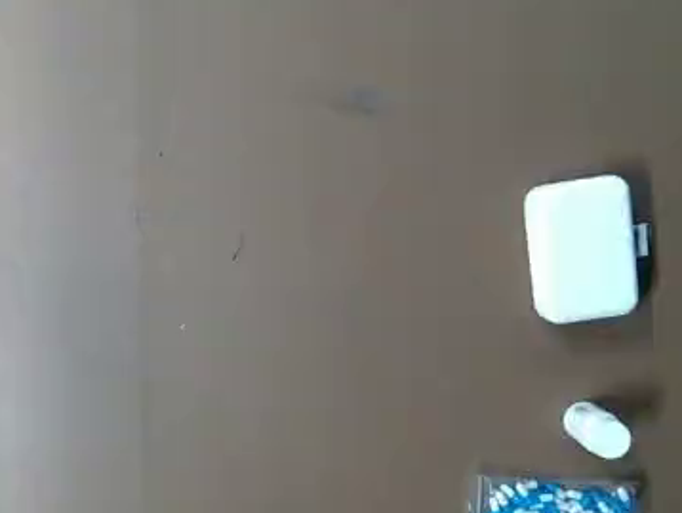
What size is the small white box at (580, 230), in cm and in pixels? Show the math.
Actual size ~ 10.7 cm
Opposite edges: (575, 180), (589, 319)
Apparent size = sqrt((589 - 575)**2 + (319 - 180)**2) = 140 px
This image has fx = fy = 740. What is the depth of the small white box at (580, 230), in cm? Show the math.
Depth = focal length * actual size / apparent size = 740 * 10.7 / 140 = 56.6 cm
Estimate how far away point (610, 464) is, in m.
0.618
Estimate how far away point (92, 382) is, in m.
0.623
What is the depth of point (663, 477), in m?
0.618
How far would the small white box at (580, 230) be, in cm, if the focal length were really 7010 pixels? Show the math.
Depth = focal length * actual size / apparent size = 7010 * 10.7 / 140 = 535.8 cm
